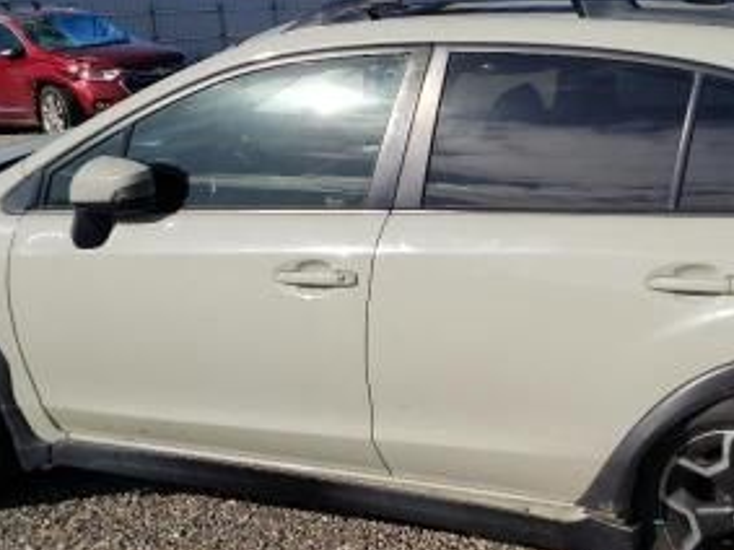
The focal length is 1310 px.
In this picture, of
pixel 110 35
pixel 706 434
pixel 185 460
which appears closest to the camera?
pixel 706 434

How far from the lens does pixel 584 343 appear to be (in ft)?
11.0

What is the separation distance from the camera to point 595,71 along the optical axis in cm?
352

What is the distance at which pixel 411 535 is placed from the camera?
4169 millimetres

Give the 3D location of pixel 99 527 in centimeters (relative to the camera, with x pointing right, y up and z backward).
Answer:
(-87, -83, -437)

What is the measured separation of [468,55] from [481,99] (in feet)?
0.44

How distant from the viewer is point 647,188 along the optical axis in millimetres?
3386

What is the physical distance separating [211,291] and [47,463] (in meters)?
0.94

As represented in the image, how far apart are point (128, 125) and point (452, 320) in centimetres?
128

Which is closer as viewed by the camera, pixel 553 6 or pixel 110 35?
pixel 553 6

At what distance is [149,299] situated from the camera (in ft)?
13.1

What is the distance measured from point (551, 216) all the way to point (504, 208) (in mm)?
138

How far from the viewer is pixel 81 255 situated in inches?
161

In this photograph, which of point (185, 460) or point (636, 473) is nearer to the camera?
point (636, 473)

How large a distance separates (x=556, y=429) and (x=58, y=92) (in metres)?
14.5

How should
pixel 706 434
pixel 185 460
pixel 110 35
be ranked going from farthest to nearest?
pixel 110 35 → pixel 185 460 → pixel 706 434

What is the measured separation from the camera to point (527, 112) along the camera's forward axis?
3589 millimetres

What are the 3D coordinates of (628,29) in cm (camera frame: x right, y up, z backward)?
(71, 66, -351)

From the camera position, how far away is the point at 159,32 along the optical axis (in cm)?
3451

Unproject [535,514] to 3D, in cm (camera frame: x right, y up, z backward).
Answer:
(47, -66, -359)

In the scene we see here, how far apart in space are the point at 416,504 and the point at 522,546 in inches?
13.1

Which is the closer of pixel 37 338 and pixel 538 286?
pixel 538 286

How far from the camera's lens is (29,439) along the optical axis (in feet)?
14.3
